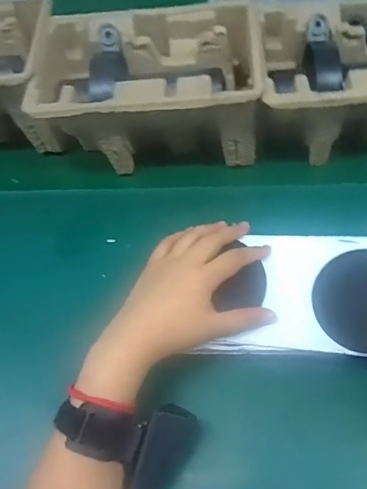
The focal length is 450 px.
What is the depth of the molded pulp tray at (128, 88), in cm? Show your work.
Opposite edges: (25, 91), (263, 91)
True size ~ 25.8 cm
Apparent size = 263 - 25 = 238 px
Distance from the camera = focal length * true size / apparent size = 450 * 25.8 / 238 = 48.8 cm
